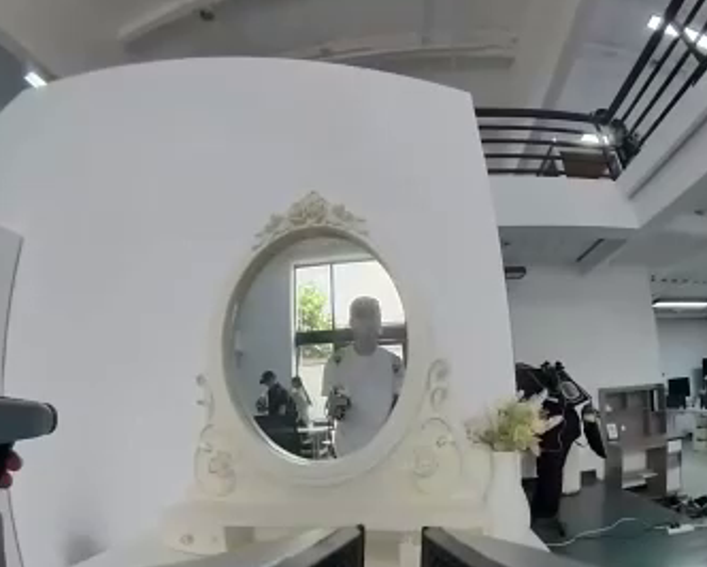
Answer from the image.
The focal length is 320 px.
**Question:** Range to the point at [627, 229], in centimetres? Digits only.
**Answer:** 203.5

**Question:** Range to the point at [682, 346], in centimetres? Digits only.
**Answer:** 287.0

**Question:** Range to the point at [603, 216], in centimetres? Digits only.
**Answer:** 207.4

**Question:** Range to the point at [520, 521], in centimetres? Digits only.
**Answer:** 44.4

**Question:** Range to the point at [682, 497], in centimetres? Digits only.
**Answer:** 174.7

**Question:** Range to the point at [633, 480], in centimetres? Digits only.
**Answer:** 228.2

